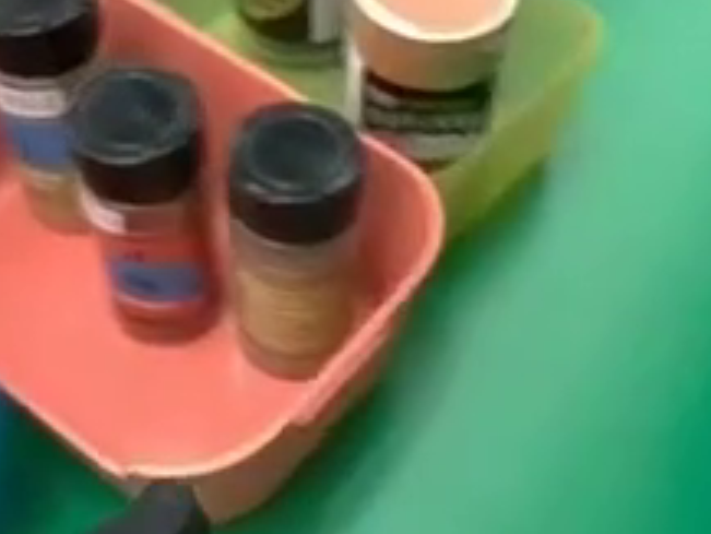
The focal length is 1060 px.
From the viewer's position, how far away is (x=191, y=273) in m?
0.389

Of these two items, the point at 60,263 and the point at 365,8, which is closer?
the point at 365,8

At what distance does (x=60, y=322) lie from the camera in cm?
42.4

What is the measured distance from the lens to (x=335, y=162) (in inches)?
13.42

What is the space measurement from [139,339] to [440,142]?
0.138 m

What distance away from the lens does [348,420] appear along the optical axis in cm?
40.6

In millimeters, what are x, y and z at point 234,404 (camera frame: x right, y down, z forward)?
(-45, 53, 404)

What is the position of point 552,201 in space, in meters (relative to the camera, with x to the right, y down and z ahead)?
(0.089, -0.029, 0.475)

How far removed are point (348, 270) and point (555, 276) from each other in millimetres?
121

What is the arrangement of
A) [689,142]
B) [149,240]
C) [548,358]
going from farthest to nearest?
[689,142], [548,358], [149,240]

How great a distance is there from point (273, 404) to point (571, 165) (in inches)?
7.24

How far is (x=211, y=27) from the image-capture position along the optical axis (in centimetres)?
51.9

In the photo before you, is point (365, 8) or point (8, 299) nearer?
point (365, 8)

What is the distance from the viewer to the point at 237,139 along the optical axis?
34.6cm

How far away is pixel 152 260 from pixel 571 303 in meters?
0.175

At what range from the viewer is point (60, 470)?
0.391 meters

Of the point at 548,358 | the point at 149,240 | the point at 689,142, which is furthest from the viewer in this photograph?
the point at 689,142

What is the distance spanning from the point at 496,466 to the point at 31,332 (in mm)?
187

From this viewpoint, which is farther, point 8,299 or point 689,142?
point 689,142

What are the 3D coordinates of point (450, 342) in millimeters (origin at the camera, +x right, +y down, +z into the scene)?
(39, 31, 430)

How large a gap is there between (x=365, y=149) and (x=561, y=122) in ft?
0.516

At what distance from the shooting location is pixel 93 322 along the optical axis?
0.424m

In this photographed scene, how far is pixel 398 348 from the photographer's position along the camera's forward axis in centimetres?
42.7
